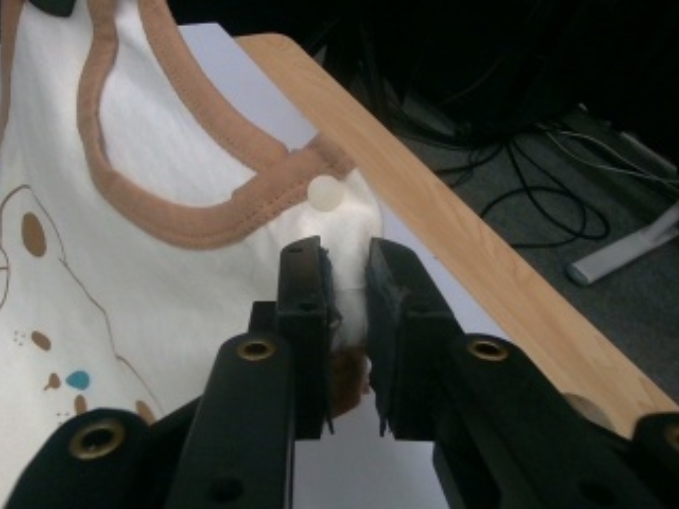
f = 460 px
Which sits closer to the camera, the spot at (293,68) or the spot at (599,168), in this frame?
The spot at (293,68)

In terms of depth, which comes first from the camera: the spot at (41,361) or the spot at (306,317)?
The spot at (306,317)

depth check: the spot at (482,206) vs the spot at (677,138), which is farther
The spot at (677,138)

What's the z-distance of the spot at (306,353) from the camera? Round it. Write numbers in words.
Eight centimetres

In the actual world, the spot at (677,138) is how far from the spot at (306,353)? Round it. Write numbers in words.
Two hundred eighteen centimetres

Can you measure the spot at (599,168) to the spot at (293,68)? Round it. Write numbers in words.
One hundred fifty-four centimetres

